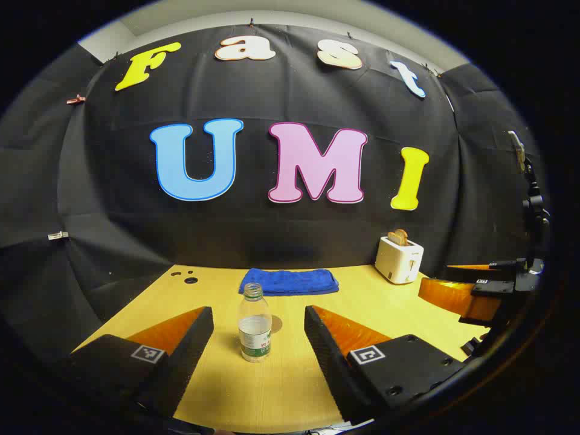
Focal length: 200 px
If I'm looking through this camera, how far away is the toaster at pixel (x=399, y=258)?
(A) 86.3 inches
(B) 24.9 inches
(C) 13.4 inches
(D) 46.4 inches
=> B
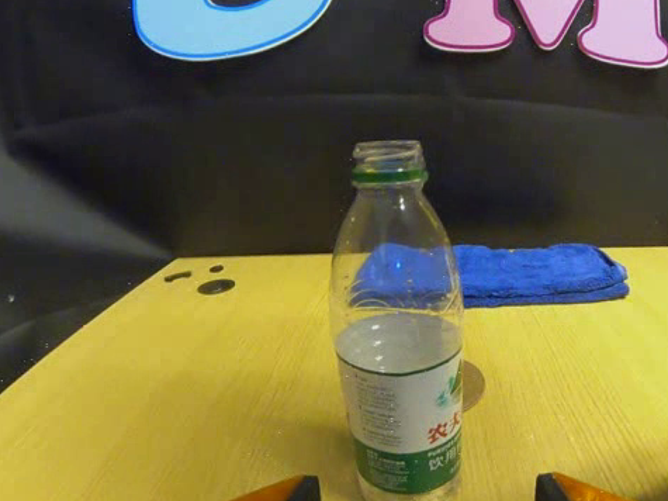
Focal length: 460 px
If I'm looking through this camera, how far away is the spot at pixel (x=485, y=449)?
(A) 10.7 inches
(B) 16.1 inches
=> A
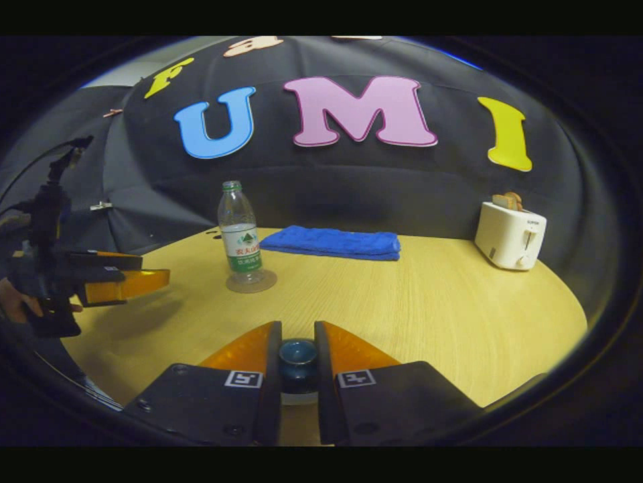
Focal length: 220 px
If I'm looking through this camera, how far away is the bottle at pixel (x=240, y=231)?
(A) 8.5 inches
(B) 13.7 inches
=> B
